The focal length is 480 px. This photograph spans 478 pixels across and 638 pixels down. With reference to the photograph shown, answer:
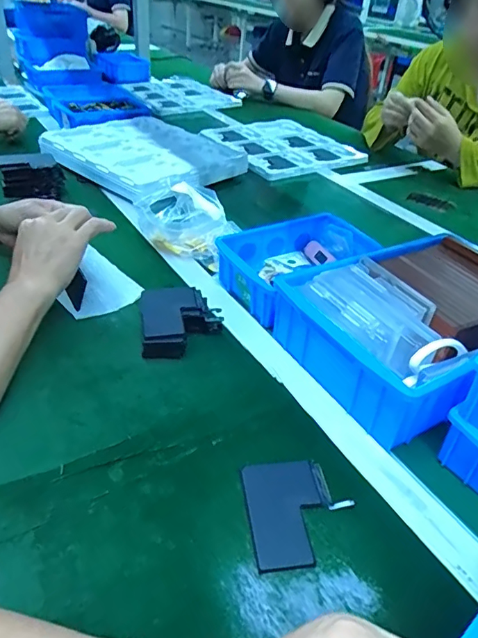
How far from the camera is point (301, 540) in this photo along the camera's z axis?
1.210 ft

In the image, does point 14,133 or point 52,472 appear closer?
point 52,472

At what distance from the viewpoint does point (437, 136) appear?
1.017m

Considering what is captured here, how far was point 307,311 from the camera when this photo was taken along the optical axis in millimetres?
489

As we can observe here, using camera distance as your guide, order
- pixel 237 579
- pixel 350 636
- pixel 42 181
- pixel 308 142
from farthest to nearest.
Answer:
pixel 308 142 → pixel 42 181 → pixel 237 579 → pixel 350 636

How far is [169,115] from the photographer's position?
137.9 cm

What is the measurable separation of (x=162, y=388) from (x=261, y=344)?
5.29 inches

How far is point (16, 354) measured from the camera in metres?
0.452

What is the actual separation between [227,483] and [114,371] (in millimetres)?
182

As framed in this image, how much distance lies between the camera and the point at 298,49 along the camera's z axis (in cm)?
175.7

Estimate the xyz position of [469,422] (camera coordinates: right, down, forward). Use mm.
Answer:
(190, 85, 396)

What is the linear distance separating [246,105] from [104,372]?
1.309m

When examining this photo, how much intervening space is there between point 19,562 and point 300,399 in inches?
11.00

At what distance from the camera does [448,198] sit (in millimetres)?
996

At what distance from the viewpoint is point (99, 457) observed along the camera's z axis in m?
0.412

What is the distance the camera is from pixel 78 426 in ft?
1.438

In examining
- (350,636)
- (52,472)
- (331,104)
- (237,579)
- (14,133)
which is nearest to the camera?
(350,636)

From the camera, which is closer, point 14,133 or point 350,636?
point 350,636

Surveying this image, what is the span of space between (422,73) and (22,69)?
1.303 m

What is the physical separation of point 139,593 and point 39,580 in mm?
70

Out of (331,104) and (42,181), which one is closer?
(42,181)

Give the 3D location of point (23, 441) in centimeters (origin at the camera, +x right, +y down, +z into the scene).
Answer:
(-18.8, 10.7, 41.9)

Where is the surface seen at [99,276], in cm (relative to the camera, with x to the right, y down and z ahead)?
(-18.9, -5.8, 65.2)
